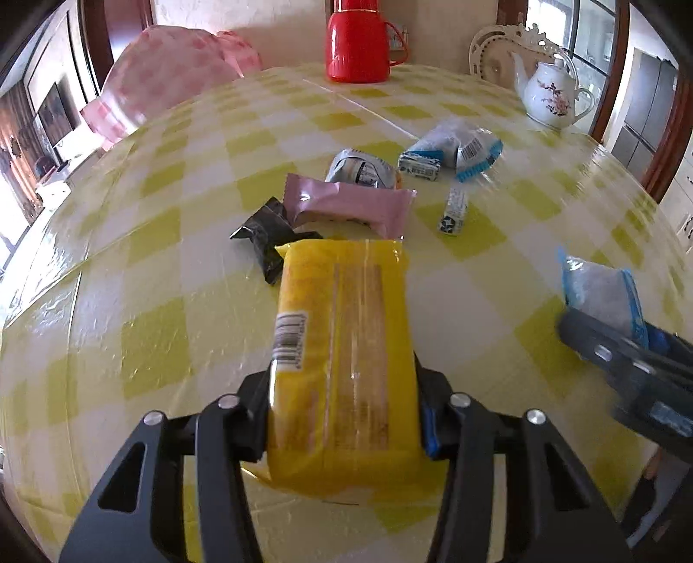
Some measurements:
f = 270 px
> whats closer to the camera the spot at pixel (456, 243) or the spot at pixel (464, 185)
The spot at pixel (456, 243)
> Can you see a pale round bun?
No
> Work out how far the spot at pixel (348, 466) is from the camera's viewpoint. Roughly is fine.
65mm
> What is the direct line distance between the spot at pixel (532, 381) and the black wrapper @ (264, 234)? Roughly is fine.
179mm
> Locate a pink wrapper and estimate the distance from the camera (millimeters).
(351, 205), 156mm
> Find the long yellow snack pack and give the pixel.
(341, 337)
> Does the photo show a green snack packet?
No
